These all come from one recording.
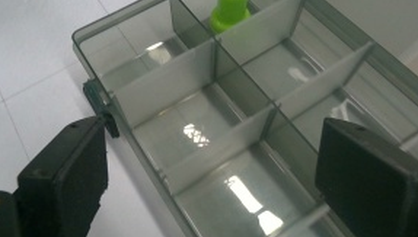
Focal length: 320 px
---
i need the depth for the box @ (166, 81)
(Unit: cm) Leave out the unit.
17.3
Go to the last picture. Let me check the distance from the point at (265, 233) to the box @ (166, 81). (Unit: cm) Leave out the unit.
9.5
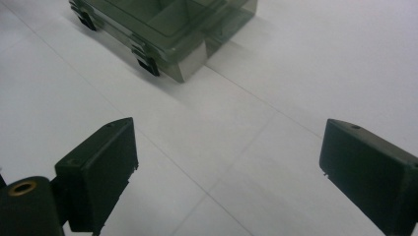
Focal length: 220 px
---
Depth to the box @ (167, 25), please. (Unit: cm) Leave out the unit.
18.7
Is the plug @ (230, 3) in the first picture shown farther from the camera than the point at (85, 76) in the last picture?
No
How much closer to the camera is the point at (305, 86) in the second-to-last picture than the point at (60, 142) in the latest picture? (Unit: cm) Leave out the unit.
4.3
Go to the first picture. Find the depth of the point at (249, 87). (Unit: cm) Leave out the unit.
16.4
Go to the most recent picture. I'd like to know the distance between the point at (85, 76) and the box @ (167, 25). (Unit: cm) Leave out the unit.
11.5
